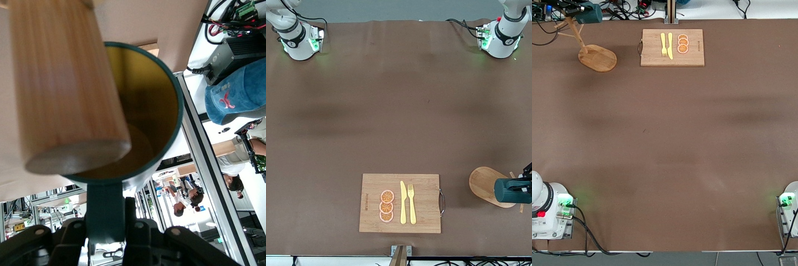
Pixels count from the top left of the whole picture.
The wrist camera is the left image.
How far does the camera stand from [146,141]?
19.5cm

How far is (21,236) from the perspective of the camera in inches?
4.09

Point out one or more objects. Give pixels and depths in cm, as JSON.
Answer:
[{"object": "cup", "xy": [141, 111], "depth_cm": 17.1}]

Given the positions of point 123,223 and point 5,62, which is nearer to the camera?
point 123,223

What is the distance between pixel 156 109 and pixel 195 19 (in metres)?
0.35

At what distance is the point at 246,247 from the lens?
0.44 meters

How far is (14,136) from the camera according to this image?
65.6cm

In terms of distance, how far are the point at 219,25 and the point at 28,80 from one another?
43.7 centimetres

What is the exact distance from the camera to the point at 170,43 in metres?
0.46

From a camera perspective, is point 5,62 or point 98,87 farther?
point 5,62

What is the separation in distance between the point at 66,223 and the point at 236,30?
45.9 cm

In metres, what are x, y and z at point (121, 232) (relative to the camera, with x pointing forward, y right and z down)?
(0.105, -0.006, 0.049)

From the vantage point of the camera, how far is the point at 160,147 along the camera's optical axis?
169mm

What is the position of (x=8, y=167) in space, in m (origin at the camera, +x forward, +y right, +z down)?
(0.913, -0.543, 0.151)

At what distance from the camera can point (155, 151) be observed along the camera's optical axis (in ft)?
0.61

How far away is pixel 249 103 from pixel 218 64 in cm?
12.6

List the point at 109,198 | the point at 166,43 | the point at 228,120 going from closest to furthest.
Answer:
the point at 109,198 < the point at 166,43 < the point at 228,120

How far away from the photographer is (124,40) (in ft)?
1.37
